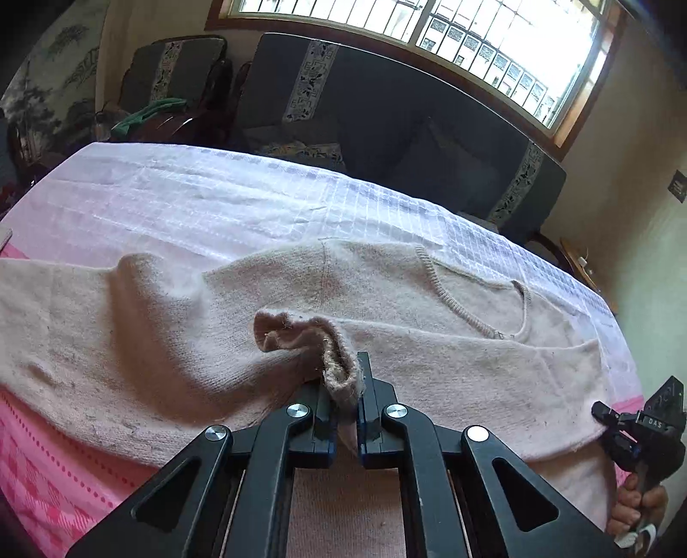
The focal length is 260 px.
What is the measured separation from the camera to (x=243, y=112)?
870 millimetres

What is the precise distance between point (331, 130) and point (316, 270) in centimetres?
96.2

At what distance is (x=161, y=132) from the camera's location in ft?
1.76

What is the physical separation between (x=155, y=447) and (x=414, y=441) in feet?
0.40

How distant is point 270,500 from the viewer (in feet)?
0.14

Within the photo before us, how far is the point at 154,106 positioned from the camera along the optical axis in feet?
1.90

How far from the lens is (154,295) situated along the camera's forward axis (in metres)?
0.12

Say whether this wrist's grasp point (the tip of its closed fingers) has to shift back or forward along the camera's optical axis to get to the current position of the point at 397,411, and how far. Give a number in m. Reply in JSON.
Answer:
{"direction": "back", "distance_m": 0.053}

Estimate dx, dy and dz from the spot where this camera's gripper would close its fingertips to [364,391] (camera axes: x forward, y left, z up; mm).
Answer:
(-39, -7, -2)

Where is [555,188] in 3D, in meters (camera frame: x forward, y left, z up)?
(0.956, -1.080, 0.526)

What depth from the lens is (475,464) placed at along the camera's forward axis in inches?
2.09

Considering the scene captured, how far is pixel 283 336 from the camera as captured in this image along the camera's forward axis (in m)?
0.11

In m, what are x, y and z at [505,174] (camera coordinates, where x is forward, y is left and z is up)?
(0.956, -0.732, 0.530)

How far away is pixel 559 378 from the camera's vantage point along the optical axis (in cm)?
19.7

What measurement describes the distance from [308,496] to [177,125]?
905 millimetres

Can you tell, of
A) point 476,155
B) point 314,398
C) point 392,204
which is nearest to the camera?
point 314,398

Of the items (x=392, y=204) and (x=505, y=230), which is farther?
(x=505, y=230)

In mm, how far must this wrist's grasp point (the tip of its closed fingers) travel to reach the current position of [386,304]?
85

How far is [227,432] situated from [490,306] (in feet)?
0.89

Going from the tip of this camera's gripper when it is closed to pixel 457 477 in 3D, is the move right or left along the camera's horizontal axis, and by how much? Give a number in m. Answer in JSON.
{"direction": "right", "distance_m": 0.035}

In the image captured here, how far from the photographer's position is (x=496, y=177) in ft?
3.19

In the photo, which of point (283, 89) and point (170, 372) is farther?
point (283, 89)

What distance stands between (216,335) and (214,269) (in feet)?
0.20

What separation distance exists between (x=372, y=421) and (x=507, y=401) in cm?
14.6

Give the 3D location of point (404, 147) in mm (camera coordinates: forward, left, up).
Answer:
(941, -244, 582)

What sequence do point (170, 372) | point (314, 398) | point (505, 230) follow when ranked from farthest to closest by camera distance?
point (505, 230) → point (170, 372) → point (314, 398)

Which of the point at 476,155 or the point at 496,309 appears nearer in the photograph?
the point at 496,309
